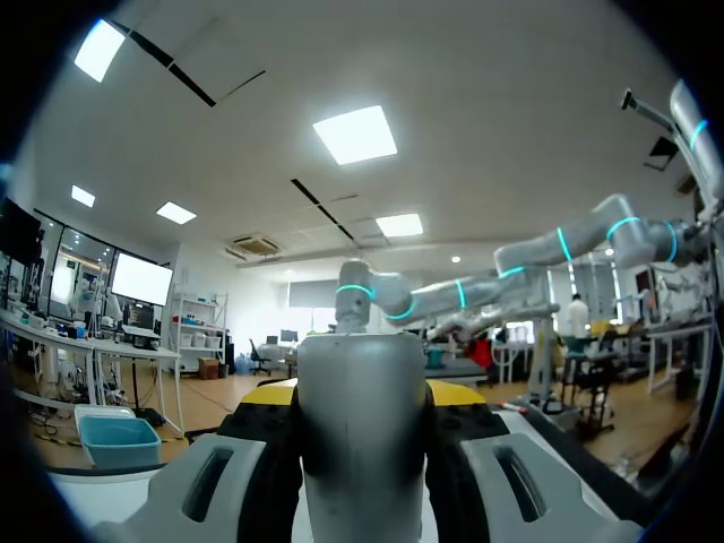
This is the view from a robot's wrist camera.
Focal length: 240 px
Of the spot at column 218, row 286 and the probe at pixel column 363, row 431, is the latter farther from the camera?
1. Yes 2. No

2

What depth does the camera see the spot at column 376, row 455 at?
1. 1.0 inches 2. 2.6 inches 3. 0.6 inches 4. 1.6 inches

2

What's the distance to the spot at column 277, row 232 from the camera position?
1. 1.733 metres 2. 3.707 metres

2

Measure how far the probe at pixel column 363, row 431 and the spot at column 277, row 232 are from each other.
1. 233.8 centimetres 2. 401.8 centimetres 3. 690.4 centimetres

2

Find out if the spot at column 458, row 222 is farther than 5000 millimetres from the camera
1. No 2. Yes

1

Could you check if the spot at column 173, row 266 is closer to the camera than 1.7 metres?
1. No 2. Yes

1

